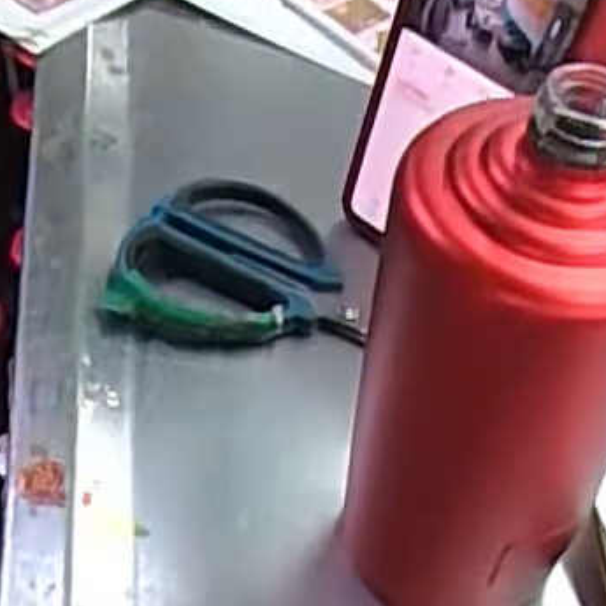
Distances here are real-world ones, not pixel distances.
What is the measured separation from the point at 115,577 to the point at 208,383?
0.317ft

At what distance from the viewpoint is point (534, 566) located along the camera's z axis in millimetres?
392

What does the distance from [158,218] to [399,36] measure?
12.5 centimetres

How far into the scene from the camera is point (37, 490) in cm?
43.1

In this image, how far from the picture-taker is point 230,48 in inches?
25.59

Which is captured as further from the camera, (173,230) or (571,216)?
(173,230)

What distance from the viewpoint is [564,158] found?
0.30m

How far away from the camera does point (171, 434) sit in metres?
0.47

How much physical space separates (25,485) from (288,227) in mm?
169

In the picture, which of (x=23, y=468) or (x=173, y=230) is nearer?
(x=23, y=468)

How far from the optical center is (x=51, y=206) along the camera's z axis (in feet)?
1.72

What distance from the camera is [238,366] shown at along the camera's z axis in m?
0.49

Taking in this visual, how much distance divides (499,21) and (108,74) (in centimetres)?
21.9

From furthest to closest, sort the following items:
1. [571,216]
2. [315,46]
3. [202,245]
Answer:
[315,46] > [202,245] > [571,216]

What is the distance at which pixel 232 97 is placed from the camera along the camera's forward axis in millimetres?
647

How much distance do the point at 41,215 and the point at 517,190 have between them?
27.5 cm

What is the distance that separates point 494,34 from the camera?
0.47 meters

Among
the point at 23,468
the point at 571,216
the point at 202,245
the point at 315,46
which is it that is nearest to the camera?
the point at 571,216

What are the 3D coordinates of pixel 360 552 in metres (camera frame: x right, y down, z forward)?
(0.021, 0.089, 0.423)

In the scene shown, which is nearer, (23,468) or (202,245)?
(23,468)

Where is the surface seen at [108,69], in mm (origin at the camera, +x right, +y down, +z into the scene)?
(-95, -113, 604)

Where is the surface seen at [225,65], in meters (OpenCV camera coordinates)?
(-0.040, -0.124, 0.649)

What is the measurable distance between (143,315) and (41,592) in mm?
129
